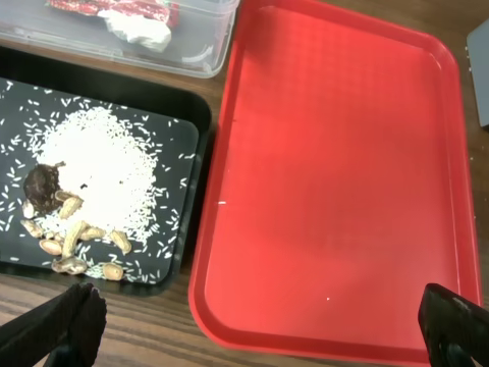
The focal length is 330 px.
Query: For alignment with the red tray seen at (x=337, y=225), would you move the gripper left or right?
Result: Confirmed: right.
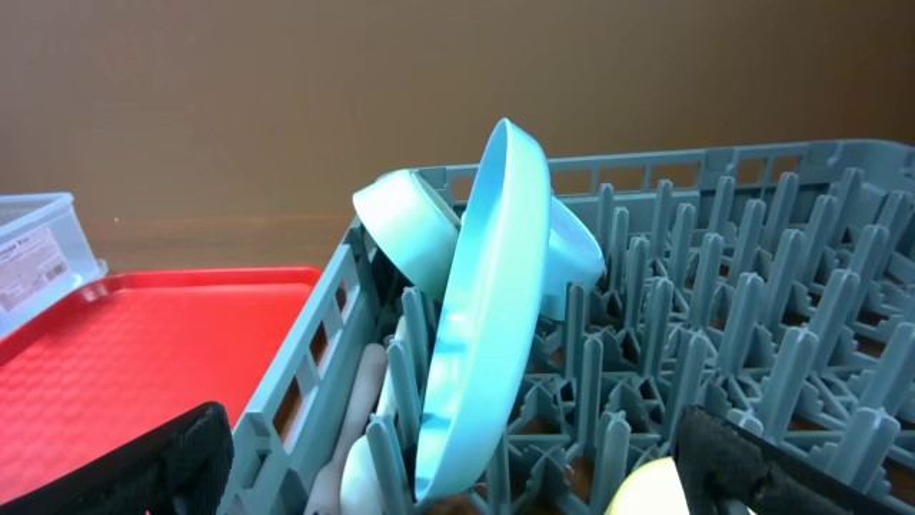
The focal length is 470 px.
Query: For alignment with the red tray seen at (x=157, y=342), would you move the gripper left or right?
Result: Confirmed: left.
